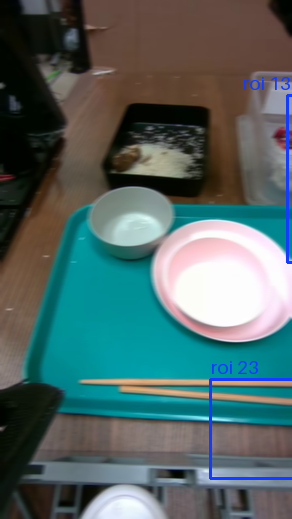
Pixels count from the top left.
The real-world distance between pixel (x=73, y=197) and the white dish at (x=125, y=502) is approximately 42 cm.
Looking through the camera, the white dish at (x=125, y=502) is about 15 cm away.
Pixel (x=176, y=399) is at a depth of 27 cm.
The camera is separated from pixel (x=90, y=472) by 16 cm.
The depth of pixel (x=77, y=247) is 40 cm.
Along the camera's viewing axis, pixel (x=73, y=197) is 47 cm out.
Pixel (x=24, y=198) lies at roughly 44 cm from the camera.
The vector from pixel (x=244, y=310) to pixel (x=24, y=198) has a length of 38 cm.
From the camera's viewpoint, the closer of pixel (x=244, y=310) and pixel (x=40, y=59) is pixel (x=244, y=310).
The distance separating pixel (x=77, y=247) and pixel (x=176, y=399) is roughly 25 cm.
